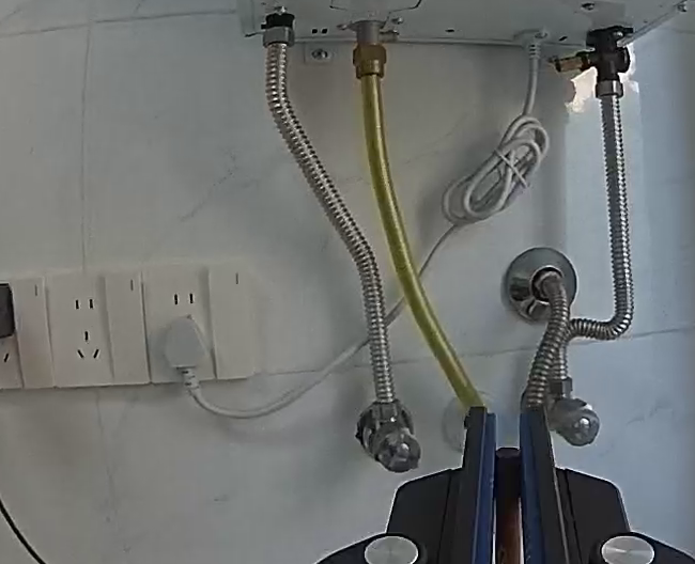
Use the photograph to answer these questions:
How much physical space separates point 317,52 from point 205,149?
122 millimetres

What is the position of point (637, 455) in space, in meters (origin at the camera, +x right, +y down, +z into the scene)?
(0.272, 0.170, 0.570)

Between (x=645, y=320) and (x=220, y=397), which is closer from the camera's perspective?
(x=220, y=397)

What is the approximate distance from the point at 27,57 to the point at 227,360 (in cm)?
31.9

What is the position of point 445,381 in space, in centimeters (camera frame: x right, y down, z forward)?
(8.1, 8.4, 54.6)

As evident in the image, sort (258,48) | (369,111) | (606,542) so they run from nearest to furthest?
(606,542)
(369,111)
(258,48)

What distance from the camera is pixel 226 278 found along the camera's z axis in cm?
51.7

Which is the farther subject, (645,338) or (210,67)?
(645,338)

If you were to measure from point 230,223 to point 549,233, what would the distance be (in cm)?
27.3

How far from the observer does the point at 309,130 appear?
0.532 meters

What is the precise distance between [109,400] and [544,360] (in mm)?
353

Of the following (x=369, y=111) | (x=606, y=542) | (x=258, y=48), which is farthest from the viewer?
(x=258, y=48)

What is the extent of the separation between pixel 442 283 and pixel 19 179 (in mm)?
376

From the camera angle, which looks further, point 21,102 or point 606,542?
point 21,102

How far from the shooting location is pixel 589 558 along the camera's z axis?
0.250ft

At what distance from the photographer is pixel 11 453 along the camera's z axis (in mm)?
511

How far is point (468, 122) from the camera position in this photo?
1.783 ft

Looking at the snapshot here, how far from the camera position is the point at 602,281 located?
562 mm

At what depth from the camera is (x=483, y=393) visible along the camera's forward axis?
0.551m

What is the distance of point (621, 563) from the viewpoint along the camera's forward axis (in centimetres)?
7.3

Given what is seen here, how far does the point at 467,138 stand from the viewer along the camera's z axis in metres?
0.543

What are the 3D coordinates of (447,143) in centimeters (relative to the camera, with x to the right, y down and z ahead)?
(8.2, -11.7, 54.2)

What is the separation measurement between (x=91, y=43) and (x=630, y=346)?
55.9cm
